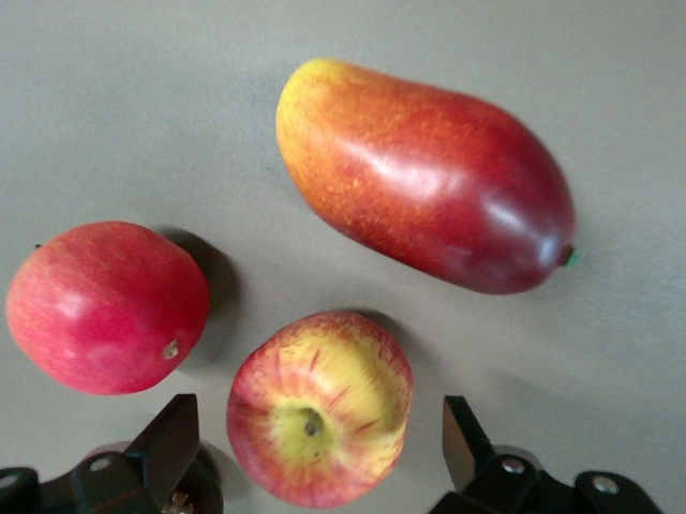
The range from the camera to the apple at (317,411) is 5.8 in.
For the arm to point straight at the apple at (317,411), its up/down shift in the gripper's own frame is 0.4 in up.
